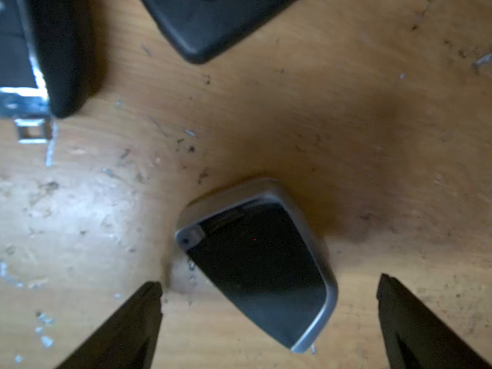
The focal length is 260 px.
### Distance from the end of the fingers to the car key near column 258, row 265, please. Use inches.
0.5

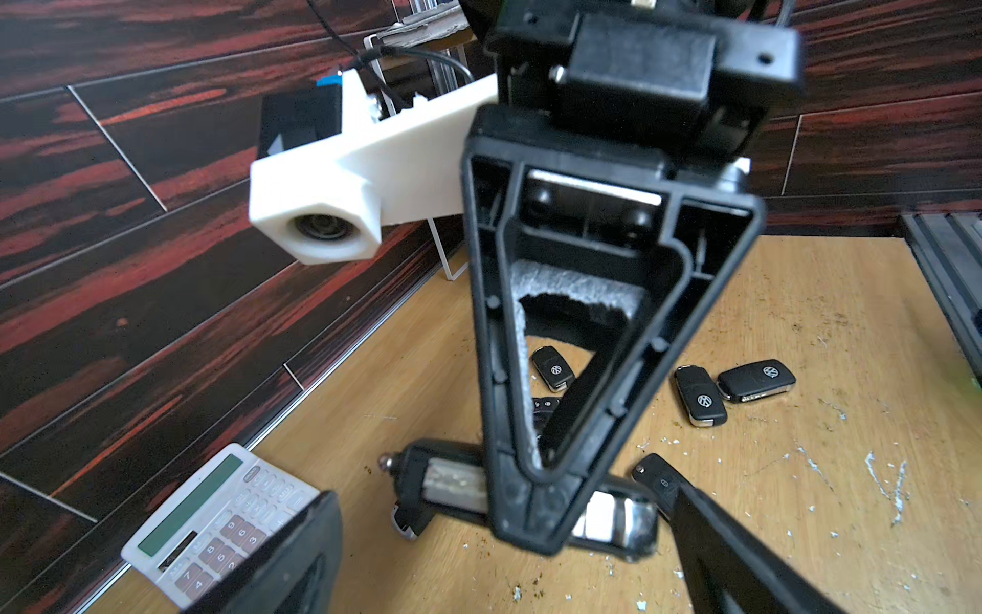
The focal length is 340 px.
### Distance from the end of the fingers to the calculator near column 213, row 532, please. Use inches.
16.2

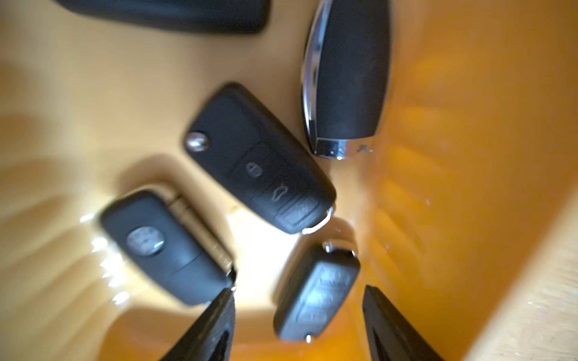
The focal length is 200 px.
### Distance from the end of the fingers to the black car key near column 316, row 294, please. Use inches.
1.1

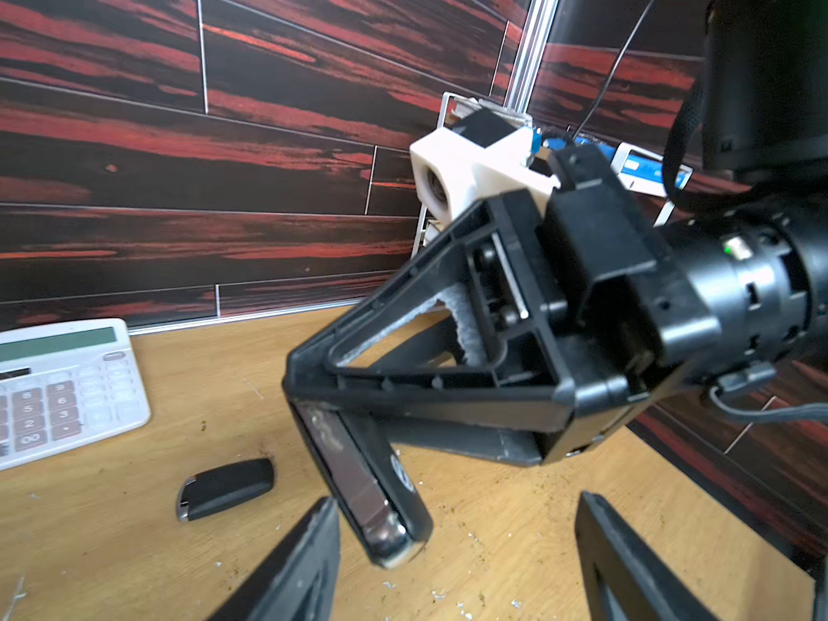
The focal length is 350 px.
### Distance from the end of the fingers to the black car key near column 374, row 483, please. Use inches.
0.9

